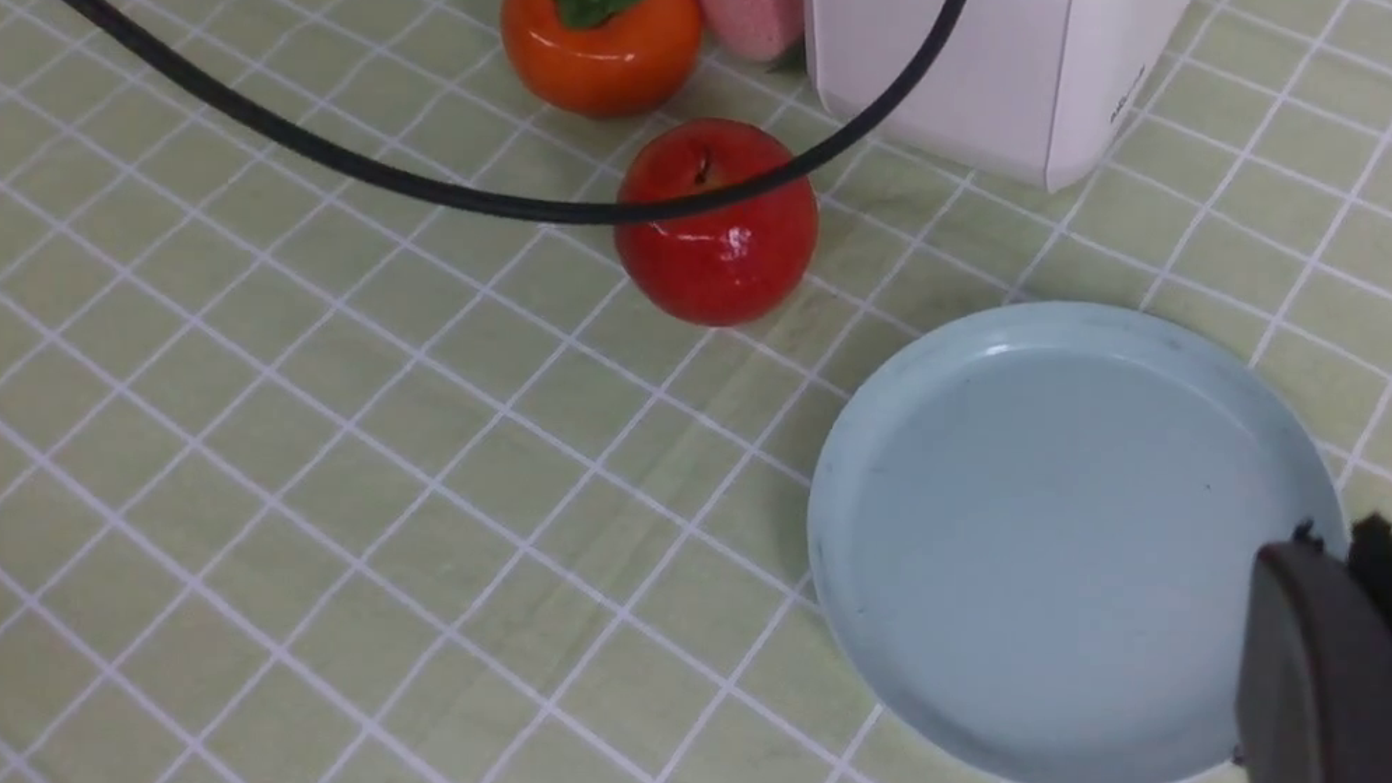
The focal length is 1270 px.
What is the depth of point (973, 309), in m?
0.53
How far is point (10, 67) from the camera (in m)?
0.67
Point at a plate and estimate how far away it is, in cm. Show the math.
Position in the image: (1068, 469)
Endpoints: (943, 750), (1178, 328)
Apparent size = √((1178 − 943)² + (750 − 328)²) = 483 px
Real size ≈ 18.5 cm
Distance from the camera = focal length × real size ÷ apparent size = 1270 × 18.5 ÷ 483 = 48.6 cm
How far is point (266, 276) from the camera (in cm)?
57.3
